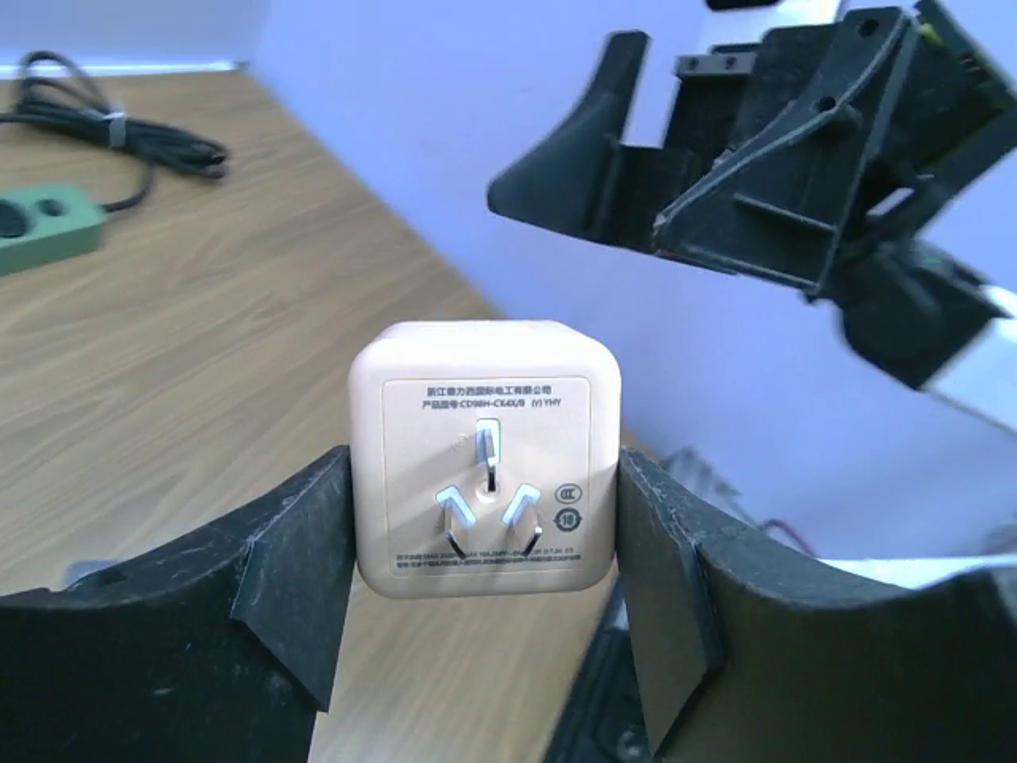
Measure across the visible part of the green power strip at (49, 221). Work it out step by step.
Actual size ≈ 5.5 cm
Endpoints: (45, 186), (55, 261)
Apparent size = √((55 − 45)² + (261 − 186)²) = 76 px
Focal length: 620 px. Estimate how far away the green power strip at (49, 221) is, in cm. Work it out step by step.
Depth = focal length × actual size / apparent size = 620 × 5.5 / 76 = 44.9 cm
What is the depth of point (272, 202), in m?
0.641
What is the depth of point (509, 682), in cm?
46.8
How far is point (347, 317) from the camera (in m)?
0.604
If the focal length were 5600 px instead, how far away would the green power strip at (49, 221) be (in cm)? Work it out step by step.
Depth = focal length × actual size / apparent size = 5600 × 5.5 / 76 = 405.3 cm
